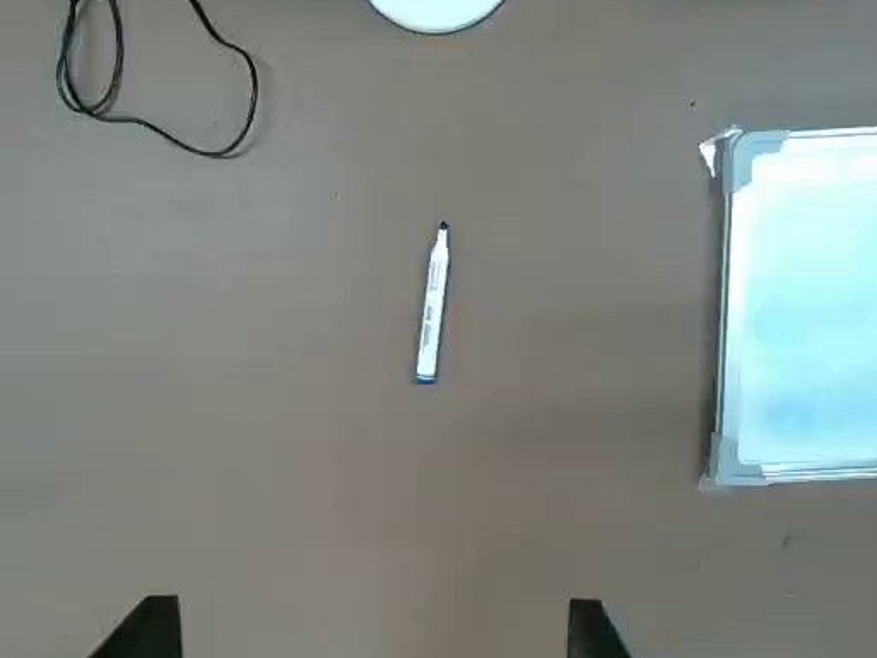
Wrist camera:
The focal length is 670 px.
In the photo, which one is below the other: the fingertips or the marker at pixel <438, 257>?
In the photo, the fingertips are below the marker at pixel <438, 257>.
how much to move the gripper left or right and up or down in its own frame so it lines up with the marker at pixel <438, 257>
Move the gripper 22 mm to the right and 114 mm up.
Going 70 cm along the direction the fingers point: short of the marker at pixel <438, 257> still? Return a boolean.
false
